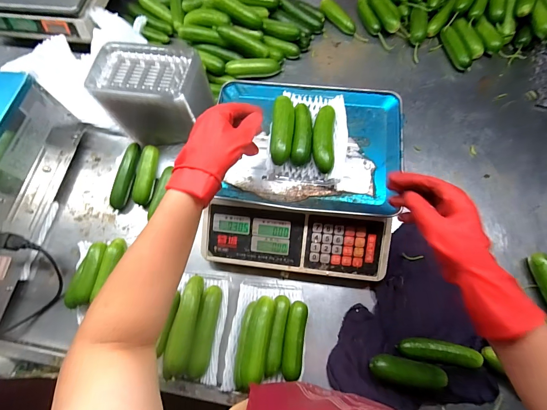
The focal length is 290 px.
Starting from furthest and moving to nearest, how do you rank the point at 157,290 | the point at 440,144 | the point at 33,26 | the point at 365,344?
the point at 33,26 > the point at 440,144 > the point at 365,344 > the point at 157,290

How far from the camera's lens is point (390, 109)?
516mm

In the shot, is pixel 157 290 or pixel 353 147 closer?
pixel 157 290

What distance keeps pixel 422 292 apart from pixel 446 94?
43.9 cm

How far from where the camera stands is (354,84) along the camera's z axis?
26.86 inches

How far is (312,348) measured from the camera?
1.579 ft

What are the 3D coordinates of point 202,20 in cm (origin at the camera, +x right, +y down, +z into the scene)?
(-16.4, -42.5, 66.2)

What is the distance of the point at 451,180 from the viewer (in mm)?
572

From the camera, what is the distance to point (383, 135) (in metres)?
0.502

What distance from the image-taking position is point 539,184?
552 millimetres

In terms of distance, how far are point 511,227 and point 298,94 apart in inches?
17.88

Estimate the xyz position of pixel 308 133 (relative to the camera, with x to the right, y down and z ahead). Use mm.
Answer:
(57, -115, 463)

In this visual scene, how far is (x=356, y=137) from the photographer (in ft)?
1.649

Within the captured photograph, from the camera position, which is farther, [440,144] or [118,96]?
[440,144]

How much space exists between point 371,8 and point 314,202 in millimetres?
560

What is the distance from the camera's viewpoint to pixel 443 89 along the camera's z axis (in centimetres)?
64.3

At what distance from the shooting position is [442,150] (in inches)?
23.51

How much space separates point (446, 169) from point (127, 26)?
74.6 centimetres

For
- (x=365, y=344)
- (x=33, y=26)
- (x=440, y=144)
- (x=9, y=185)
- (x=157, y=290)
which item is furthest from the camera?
(x=33, y=26)

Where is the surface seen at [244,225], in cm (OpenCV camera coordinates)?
(-5.0, 3.5, 50.0)

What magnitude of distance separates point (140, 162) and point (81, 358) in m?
0.408

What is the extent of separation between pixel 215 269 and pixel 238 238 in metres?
0.090

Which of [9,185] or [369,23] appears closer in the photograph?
[9,185]
